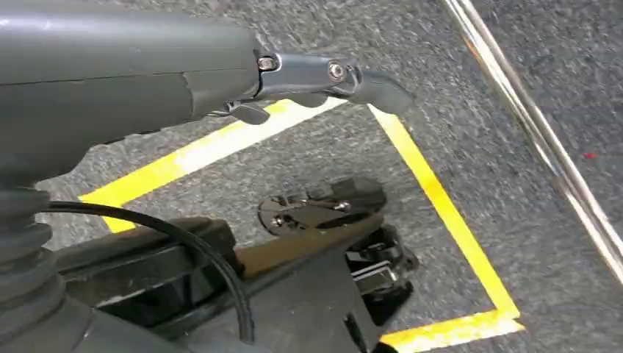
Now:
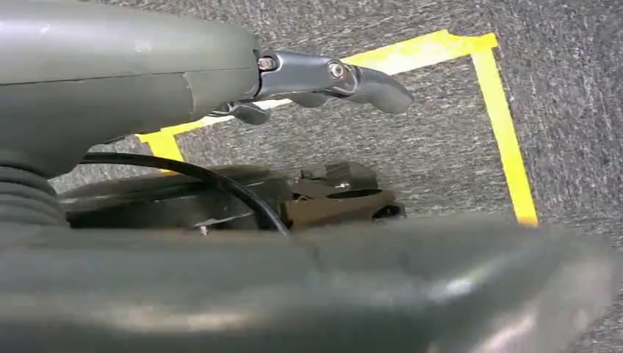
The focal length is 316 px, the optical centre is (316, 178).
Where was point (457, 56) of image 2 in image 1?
hidden
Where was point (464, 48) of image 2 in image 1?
hidden
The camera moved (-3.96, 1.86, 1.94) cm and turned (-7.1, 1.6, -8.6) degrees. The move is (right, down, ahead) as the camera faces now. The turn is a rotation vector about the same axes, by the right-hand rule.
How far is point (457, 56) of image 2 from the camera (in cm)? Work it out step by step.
Same point in image 1: hidden, so can't triangulate
Estimated depth ≈ 46.1 cm
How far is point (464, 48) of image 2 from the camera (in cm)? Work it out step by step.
Same point in image 1: hidden, so can't triangulate
Estimated depth ≈ 45.7 cm
